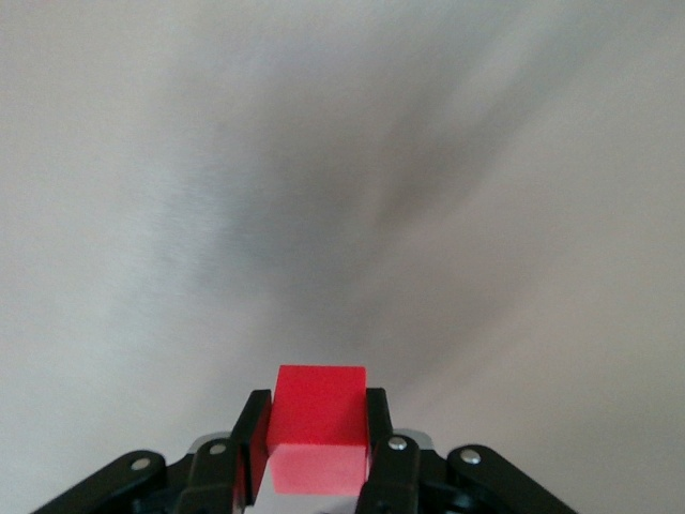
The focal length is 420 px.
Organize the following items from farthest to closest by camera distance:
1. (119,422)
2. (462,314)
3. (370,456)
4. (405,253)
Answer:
(119,422) > (462,314) > (405,253) > (370,456)

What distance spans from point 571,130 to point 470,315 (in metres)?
0.13

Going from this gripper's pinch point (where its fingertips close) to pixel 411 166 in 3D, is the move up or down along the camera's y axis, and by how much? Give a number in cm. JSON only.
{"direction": "up", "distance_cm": 11.1}

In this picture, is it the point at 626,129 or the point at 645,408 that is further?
the point at 645,408

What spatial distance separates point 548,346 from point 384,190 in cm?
17.9

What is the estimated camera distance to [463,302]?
285mm

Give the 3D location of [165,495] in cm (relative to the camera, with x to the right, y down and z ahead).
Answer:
(-4.6, 6.0, 10.4)

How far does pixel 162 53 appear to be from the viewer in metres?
0.20

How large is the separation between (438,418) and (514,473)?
26.9 cm

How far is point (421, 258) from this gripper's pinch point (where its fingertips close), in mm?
132

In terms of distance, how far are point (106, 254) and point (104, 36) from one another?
0.13 metres

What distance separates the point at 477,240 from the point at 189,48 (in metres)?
0.19

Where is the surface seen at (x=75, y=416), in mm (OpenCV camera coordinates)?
(-235, 137, 358)

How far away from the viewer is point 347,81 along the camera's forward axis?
0.21 metres

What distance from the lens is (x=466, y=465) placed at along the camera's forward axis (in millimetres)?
104

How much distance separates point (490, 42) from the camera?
0.650ft

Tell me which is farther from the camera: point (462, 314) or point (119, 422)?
point (119, 422)

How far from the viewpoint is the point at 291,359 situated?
1.039 feet

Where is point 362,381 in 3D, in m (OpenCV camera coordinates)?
(0.007, 0.047, 0.158)

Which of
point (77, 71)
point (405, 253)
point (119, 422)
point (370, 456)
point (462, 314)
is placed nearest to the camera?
point (370, 456)

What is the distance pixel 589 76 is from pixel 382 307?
179mm

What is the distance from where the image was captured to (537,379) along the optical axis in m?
0.33

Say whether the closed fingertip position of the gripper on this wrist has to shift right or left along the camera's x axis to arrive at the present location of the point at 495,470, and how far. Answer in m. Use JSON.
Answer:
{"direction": "right", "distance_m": 0.048}

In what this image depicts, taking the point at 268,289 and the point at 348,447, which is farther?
the point at 268,289

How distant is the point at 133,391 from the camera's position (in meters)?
0.34

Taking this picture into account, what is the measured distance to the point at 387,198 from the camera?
0.24 m

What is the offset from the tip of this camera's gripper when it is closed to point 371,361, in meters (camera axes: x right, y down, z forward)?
(0.031, 0.019, 0.153)
